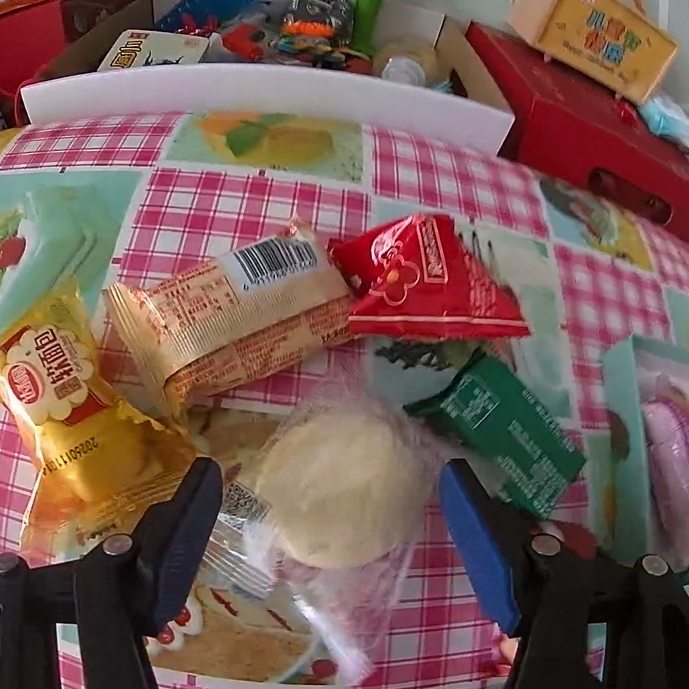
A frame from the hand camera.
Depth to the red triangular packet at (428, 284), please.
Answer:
The red triangular packet at (428, 284) sits about 141mm away.
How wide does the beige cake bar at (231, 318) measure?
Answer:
47mm or so.
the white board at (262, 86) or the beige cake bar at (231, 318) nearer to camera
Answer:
the beige cake bar
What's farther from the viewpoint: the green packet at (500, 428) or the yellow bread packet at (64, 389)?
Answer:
It's the green packet.
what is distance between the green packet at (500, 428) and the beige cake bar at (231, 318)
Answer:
About 110mm apart.
